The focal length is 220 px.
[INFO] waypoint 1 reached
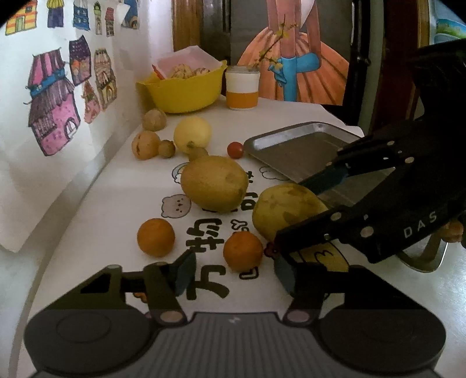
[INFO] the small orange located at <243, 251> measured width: 2.9 centimeters.
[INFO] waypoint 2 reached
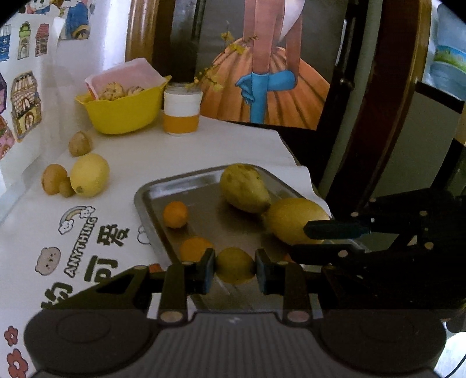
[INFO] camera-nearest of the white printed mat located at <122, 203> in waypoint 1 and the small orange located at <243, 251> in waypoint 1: The small orange.
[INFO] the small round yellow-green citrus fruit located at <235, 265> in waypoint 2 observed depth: 13.4 centimeters.
